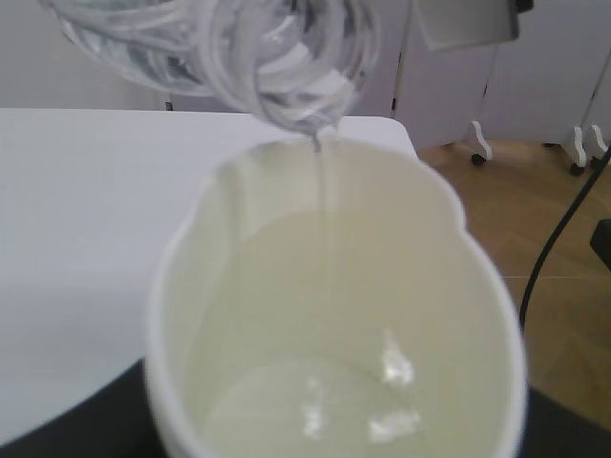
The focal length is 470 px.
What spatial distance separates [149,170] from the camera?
43.6 cm

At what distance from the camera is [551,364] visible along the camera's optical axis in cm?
112.8

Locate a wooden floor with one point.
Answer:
[554,248]

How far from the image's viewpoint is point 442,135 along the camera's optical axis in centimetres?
193.0

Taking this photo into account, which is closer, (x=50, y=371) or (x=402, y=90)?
(x=50, y=371)

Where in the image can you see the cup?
[334,316]

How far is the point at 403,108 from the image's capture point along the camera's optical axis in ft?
5.85

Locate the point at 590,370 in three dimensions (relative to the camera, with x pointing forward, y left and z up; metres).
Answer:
(1.117, -0.671, -0.371)

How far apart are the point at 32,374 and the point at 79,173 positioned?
21.9 cm

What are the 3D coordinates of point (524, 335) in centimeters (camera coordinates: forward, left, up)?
(119.6, -55.3, -30.8)

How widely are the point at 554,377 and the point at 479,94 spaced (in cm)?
113.1

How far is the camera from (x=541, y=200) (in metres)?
1.72

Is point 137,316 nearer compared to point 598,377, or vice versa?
point 137,316

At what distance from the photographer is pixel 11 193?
40.0 centimetres

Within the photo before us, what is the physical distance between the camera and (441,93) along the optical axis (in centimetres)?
179.4

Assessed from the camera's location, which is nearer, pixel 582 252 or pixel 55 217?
pixel 55 217

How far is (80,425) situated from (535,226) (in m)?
1.72

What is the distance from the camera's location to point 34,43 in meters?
0.84

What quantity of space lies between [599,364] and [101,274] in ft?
3.96
